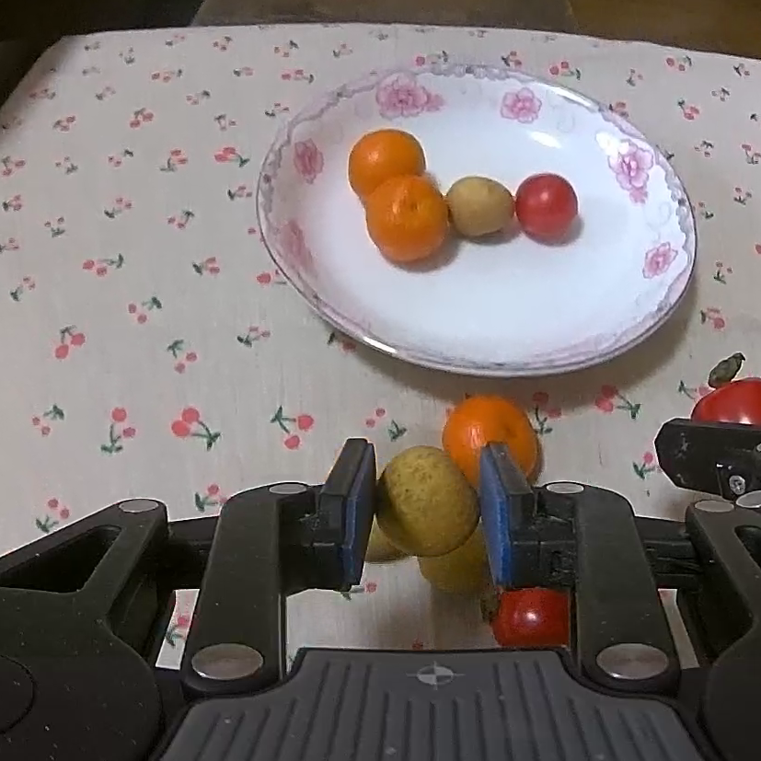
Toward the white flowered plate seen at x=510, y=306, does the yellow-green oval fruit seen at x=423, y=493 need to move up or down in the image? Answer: up
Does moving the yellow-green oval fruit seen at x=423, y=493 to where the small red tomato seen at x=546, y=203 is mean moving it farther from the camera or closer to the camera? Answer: farther
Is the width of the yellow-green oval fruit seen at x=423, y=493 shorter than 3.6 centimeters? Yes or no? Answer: yes
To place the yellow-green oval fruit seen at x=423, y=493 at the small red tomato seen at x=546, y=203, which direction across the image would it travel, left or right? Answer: right
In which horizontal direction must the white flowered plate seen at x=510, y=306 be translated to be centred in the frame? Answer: left
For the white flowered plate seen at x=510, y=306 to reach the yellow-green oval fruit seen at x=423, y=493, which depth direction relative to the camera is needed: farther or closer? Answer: closer
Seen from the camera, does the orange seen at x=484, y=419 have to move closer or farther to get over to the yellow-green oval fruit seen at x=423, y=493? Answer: closer
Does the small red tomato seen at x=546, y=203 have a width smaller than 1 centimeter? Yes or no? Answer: no
